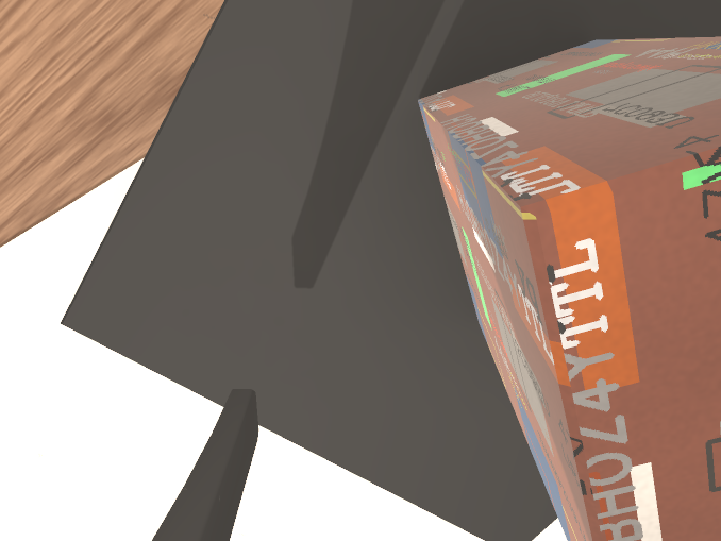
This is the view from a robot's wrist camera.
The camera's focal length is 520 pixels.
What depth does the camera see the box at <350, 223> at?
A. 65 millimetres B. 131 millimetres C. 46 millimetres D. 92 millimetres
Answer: B. 131 millimetres
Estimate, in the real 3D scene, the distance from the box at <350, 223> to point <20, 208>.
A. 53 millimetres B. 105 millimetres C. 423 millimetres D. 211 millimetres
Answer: B. 105 millimetres
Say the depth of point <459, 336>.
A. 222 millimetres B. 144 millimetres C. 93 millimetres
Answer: B. 144 millimetres
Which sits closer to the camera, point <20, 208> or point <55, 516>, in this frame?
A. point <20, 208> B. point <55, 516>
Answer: A. point <20, 208>
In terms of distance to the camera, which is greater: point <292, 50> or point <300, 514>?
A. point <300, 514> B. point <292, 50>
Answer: A. point <300, 514>
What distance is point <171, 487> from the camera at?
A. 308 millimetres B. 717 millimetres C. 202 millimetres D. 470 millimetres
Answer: C. 202 millimetres
